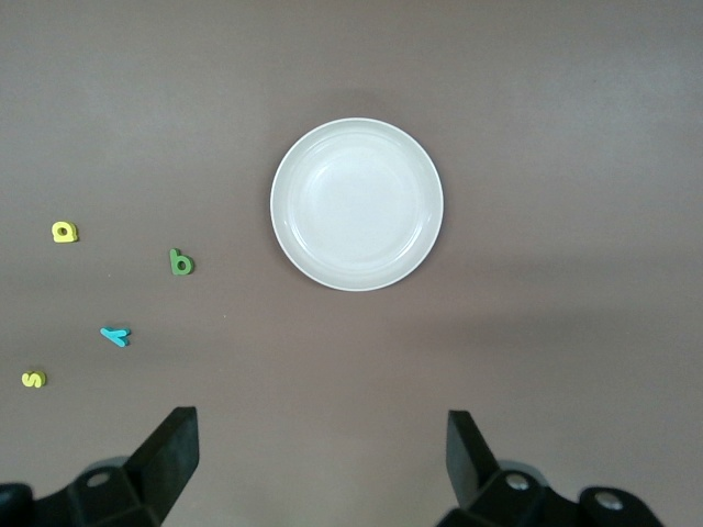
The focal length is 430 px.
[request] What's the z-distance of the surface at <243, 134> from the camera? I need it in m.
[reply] 0.494 m from the camera.
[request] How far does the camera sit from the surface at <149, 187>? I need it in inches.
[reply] Roughly 19.9 in from the viewpoint.
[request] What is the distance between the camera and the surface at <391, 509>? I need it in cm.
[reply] The depth is 59.5 cm.
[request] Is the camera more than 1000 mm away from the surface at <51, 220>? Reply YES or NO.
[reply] NO
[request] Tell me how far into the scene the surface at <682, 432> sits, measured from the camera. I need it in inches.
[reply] Its depth is about 22.3 in.
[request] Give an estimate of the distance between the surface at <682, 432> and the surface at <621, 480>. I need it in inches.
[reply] My estimate is 4.1 in.
